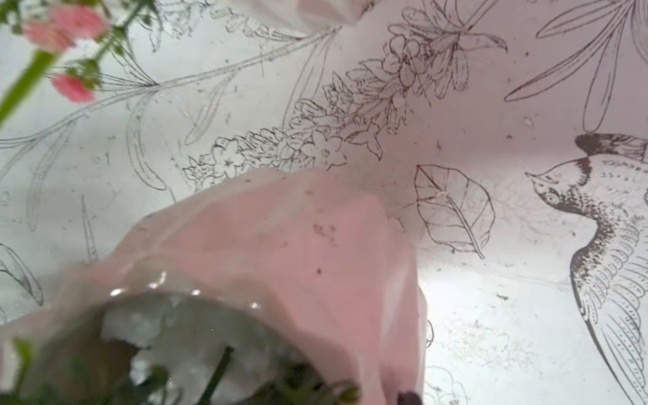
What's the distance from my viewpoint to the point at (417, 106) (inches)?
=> 8.4
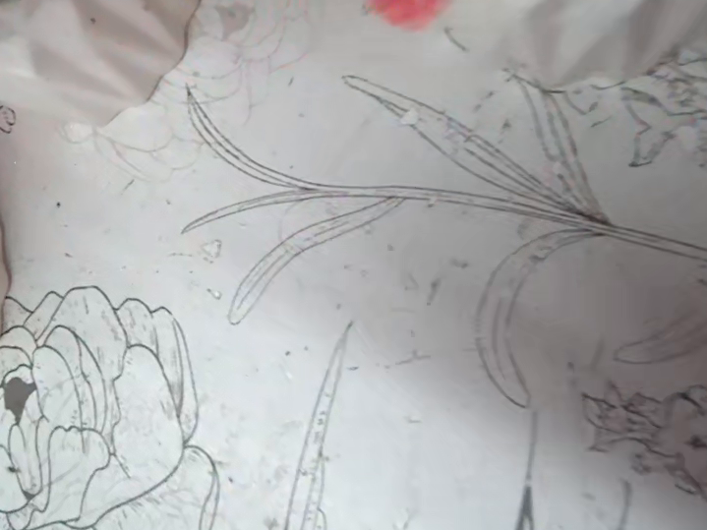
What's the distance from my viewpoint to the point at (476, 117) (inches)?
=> 8.2
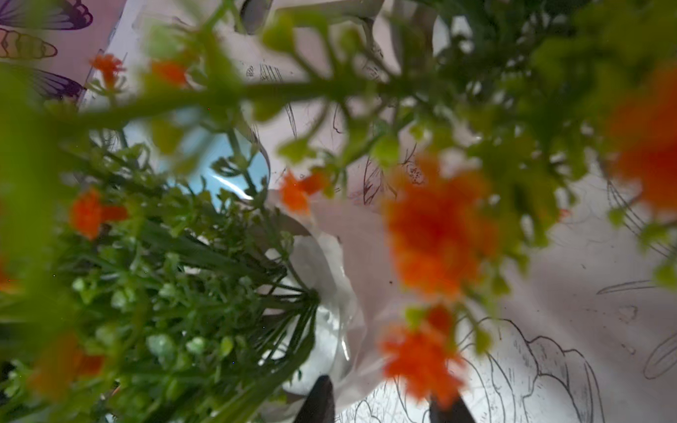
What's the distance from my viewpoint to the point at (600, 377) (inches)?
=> 5.2
